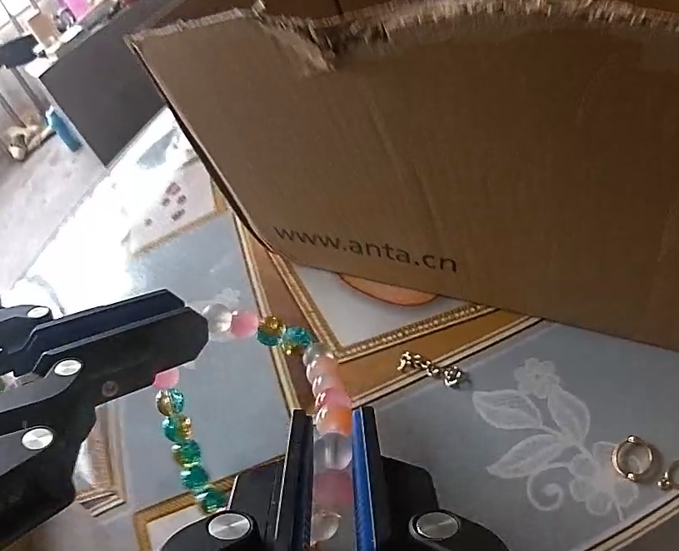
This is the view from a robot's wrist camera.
(1) Distance of pixel (561,512) relative to pixel (400,521)?
[A] 3.4 cm
[B] 7.3 cm
[C] 1.6 cm
[D] 0.7 cm
Solution: B
(2) What distance separates pixel (476,223) from the camera?
[A] 14.3 cm
[B] 7.0 cm
Solution: A
(3) How far is pixel (561,512) from where the picture was taken?
[A] 12.5 cm
[B] 7.7 cm
[C] 4.7 cm
Solution: A
(4) At what distance from the camera does pixel (148,418) appear?
[A] 19.6 cm
[B] 55.4 cm
[C] 39.2 cm
[D] 27.7 cm
Solution: A
(5) Pixel (94,440) is how far from pixel (148,418)?
Solution: 3.1 cm
(6) Give an estimate of the distance between pixel (290,7) and pixel (517,462).
[A] 22.0 cm
[B] 43.8 cm
[C] 31.0 cm
Solution: A
